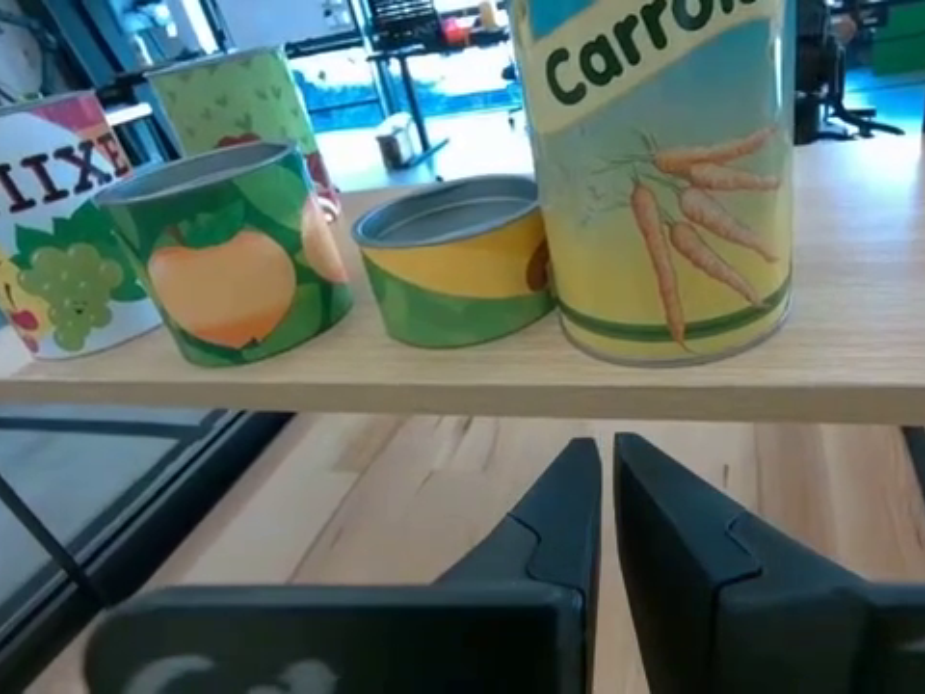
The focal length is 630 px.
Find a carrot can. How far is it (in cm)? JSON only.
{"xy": [660, 76], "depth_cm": 12.3}
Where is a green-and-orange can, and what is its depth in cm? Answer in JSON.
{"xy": [453, 240], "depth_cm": 16.8}
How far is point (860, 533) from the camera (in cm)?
27.3
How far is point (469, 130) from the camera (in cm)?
356.7
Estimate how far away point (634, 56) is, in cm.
12.2
